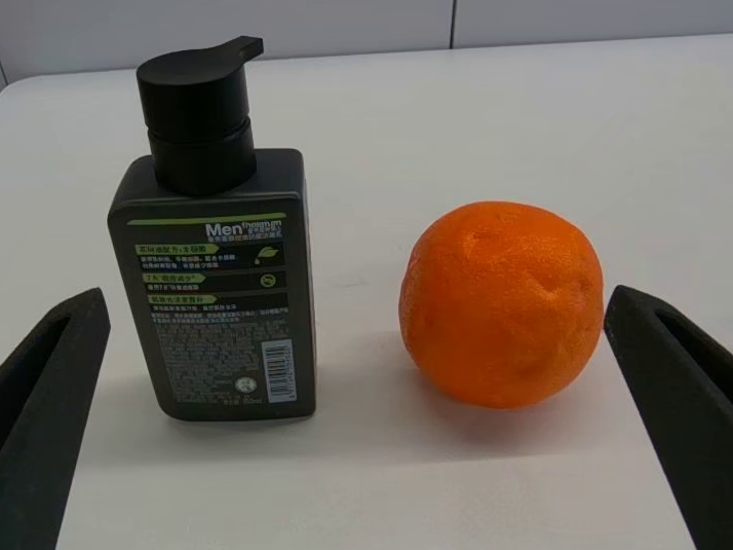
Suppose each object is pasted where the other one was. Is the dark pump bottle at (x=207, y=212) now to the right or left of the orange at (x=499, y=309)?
right
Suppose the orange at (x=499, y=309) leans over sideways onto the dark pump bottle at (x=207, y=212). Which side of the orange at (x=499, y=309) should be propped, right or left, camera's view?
left
